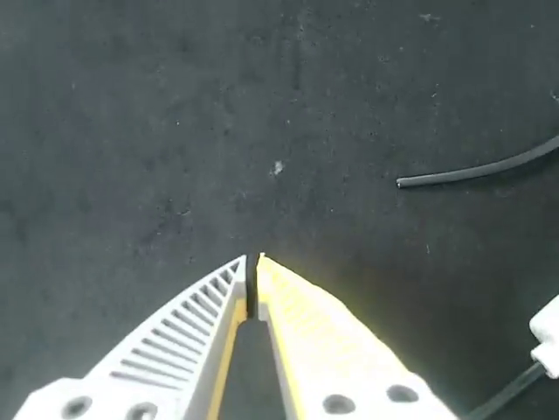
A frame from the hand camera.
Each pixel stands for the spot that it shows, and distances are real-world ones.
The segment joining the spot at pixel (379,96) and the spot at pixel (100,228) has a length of 0.151m.
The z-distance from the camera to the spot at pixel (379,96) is 0.196m.
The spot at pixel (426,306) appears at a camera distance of 0.171m.
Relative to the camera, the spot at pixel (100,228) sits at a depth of 0.195m.
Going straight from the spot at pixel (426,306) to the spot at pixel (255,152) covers 0.105m.
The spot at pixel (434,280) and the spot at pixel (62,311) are 0.170m apart.
